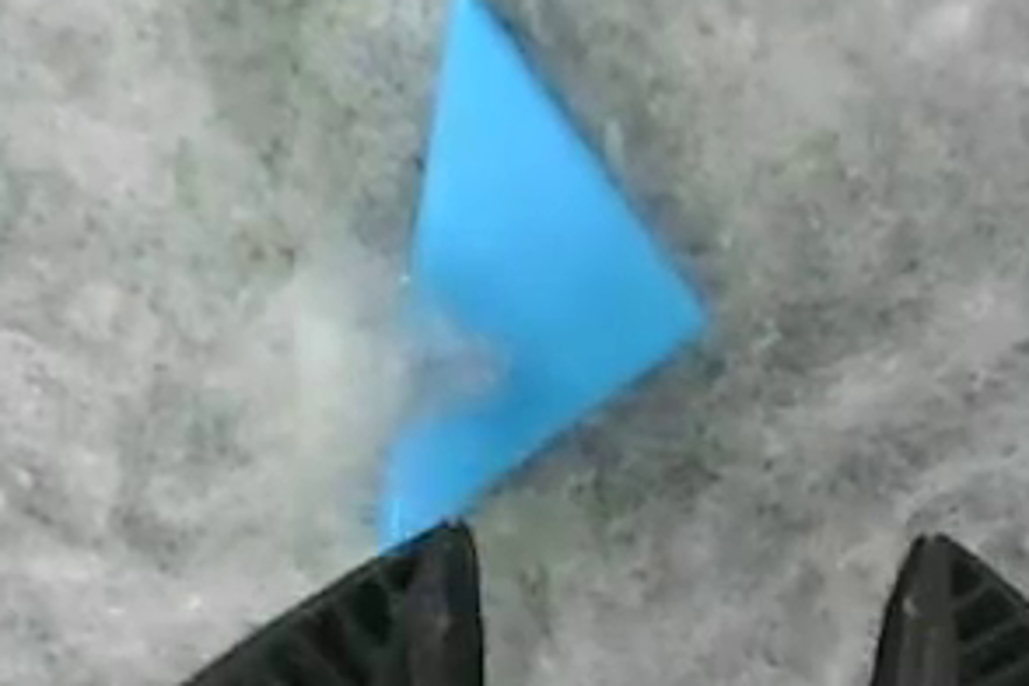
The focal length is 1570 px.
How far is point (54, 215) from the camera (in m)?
0.13
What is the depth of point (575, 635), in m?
0.14
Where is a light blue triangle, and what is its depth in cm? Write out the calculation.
Location: (530, 253)
Opposite edges: (410, 264), (695, 299)
Apparent size = sqrt((695 - 410)^2 + (299 - 264)^2) = 287 px
Real size ≈ 2.4 cm
Depth = focal length * real size / apparent size = 1570 * 2.4 / 287 = 13.1 cm
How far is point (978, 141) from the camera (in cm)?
13.5
